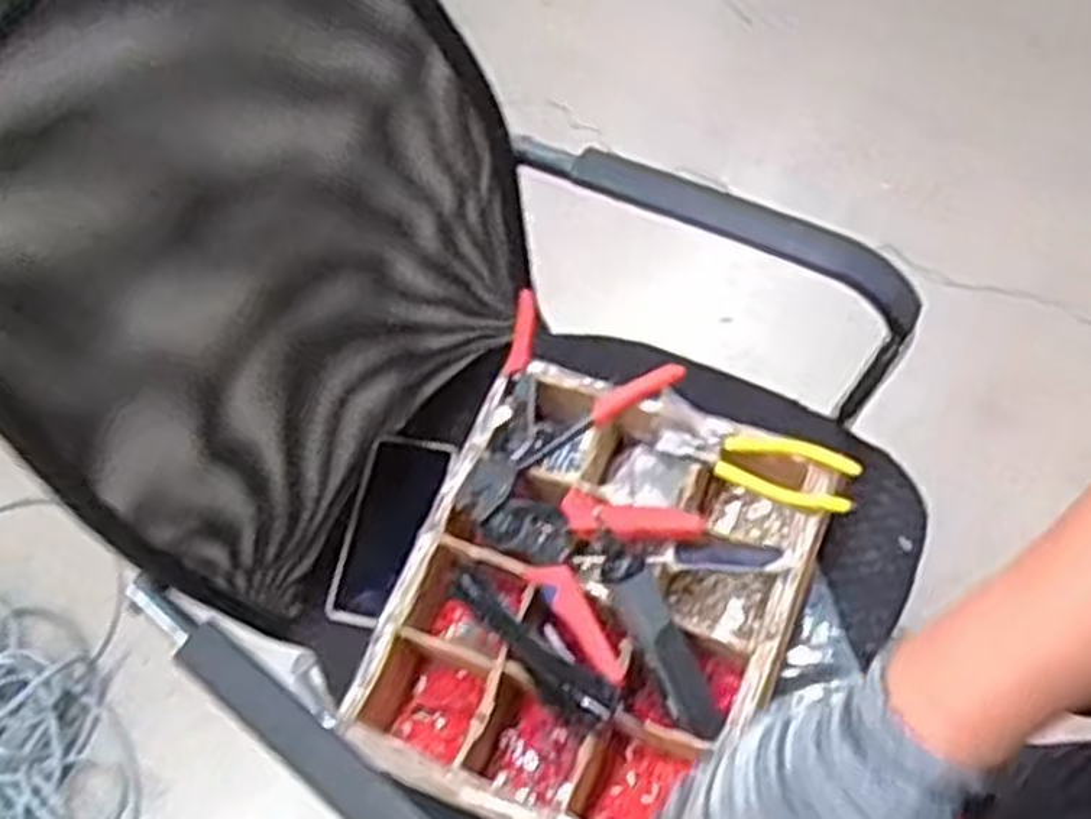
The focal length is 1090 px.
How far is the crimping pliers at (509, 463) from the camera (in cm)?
86.6
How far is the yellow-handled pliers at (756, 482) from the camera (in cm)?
82.2
